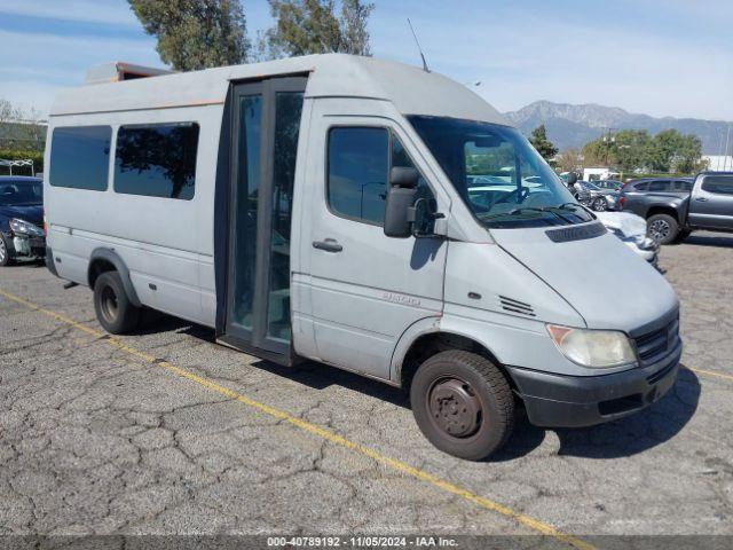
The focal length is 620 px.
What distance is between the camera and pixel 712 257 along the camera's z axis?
13.5 meters

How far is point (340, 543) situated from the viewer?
10.5ft

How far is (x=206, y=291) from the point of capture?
216 inches

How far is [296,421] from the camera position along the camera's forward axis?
465cm

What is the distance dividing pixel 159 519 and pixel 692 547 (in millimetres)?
2797

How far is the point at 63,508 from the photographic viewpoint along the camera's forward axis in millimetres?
3459

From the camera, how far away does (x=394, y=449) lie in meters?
4.23

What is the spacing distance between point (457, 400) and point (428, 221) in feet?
3.82

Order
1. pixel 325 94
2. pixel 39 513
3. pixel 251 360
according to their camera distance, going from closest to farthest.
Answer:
pixel 39 513, pixel 325 94, pixel 251 360

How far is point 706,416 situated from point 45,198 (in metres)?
7.18

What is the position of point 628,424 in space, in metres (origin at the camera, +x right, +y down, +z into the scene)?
(1.96, 1.12, 4.66)

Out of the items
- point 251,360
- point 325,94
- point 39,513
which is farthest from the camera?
point 251,360

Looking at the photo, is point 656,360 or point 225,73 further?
point 225,73

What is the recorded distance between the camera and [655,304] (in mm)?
4000

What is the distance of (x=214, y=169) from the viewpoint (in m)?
5.25

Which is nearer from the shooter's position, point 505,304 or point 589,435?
point 505,304

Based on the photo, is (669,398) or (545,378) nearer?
(545,378)

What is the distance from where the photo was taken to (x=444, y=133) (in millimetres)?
4270

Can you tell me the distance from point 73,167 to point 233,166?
9.04ft

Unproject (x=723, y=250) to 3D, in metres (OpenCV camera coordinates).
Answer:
(8.45, -0.58, 14.77)

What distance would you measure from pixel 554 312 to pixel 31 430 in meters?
3.66

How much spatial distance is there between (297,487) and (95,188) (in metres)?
4.35

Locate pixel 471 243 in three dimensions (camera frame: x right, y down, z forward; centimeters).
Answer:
(64, -19, 383)
